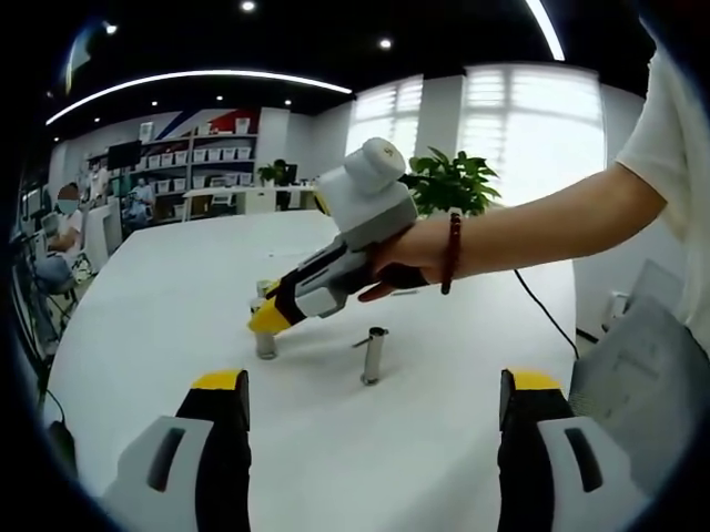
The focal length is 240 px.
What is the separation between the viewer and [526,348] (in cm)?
27.6

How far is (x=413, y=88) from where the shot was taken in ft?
8.767

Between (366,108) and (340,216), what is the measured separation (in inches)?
171.33

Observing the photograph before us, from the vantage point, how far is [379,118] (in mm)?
3286

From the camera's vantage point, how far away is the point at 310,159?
16.378 feet

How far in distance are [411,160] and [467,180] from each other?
0.823 feet

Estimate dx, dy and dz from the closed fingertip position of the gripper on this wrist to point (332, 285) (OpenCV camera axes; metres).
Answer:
(-0.034, -0.047, 0.062)

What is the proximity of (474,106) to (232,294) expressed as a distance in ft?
9.814

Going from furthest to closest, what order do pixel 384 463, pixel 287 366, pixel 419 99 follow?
pixel 419 99, pixel 287 366, pixel 384 463

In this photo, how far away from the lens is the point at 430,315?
1.136ft

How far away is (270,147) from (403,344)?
544.6 centimetres

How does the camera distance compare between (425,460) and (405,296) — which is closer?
(425,460)

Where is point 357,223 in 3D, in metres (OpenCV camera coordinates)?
(-0.010, -0.033, 0.165)

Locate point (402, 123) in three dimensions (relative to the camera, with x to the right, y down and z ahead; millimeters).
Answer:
(455, -2179, 2979)

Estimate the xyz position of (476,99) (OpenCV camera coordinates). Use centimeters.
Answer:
(123.5, -201.5, 201.4)

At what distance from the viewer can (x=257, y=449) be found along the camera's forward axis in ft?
0.406

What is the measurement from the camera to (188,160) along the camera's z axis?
324.5 centimetres

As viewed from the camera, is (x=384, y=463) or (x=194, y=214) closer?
(x=384, y=463)

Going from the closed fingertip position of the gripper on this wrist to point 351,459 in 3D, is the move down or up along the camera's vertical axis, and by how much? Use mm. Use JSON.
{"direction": "down", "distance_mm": 83}

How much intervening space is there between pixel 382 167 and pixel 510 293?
44.9 centimetres

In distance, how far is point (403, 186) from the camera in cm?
17.0

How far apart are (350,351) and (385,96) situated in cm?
411.4

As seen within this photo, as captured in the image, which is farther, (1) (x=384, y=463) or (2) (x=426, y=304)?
(2) (x=426, y=304)

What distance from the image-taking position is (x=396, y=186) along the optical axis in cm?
16.7

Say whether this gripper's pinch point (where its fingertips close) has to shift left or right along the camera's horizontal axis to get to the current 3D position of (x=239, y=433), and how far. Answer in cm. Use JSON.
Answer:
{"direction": "left", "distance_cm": 5.2}

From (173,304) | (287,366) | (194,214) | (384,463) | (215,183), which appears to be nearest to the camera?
(384,463)

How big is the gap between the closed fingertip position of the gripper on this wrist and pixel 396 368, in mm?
131
